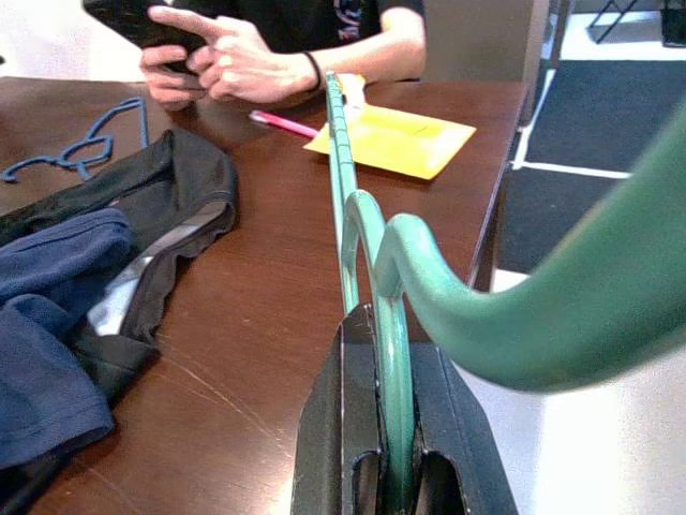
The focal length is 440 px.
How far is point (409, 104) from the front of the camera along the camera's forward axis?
0.535 meters

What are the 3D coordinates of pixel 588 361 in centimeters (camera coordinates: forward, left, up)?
(4.5, -2.5, -1.2)

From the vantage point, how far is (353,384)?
7.3 centimetres

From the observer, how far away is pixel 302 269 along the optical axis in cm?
32.6

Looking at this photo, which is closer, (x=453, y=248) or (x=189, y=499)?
(x=189, y=499)

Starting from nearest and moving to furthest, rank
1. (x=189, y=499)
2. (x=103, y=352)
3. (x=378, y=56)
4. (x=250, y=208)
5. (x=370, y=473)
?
1. (x=370, y=473)
2. (x=189, y=499)
3. (x=103, y=352)
4. (x=250, y=208)
5. (x=378, y=56)

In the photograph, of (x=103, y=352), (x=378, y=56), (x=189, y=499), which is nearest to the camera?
(x=189, y=499)

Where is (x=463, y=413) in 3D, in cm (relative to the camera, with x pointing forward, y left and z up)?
(6.9, -1.9, -2.6)

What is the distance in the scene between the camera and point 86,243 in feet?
0.994

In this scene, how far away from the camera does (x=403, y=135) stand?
451 millimetres

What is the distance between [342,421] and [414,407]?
0.038 feet

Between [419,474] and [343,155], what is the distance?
4.42 inches

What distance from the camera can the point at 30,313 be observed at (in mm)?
262

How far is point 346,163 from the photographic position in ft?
0.487

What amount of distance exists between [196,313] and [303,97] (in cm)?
36.9

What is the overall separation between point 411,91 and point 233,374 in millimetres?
439

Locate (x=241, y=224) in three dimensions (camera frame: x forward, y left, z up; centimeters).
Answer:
(38.1, 8.9, 2.1)

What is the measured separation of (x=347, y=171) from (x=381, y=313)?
0.079 m

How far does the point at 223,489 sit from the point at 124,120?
58.9cm

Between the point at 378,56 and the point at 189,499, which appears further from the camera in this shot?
the point at 378,56

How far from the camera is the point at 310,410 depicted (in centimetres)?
7.4

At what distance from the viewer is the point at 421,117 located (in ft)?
1.588

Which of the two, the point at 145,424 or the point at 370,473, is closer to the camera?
the point at 370,473
